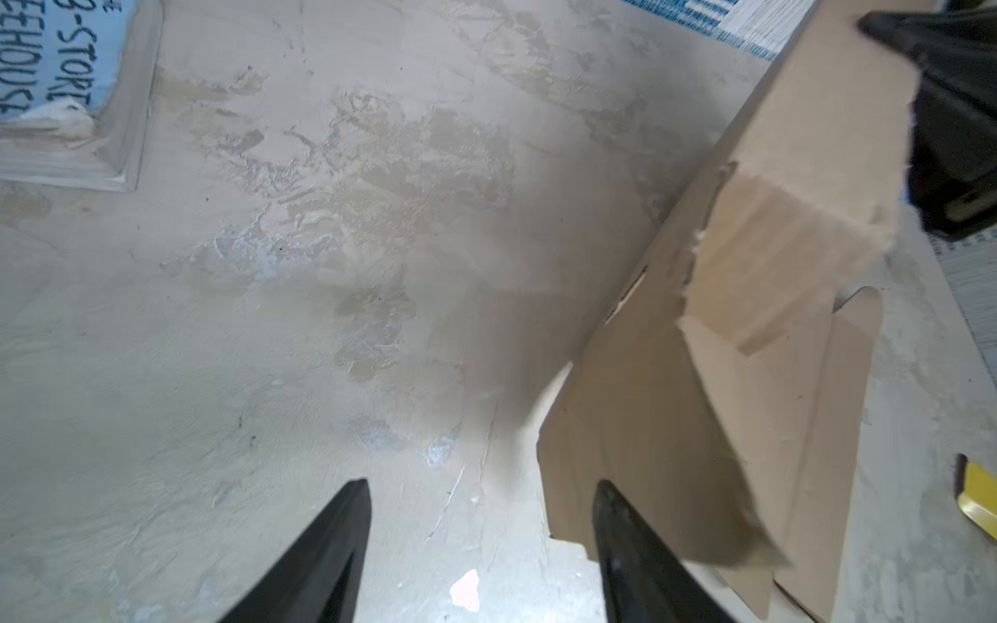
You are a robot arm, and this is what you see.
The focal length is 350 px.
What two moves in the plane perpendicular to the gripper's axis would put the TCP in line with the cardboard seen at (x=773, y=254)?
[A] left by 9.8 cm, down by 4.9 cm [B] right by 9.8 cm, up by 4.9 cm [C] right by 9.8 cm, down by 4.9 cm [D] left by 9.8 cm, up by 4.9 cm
[B] right by 9.8 cm, up by 4.9 cm
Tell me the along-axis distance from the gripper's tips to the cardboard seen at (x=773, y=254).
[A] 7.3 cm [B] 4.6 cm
[B] 4.6 cm
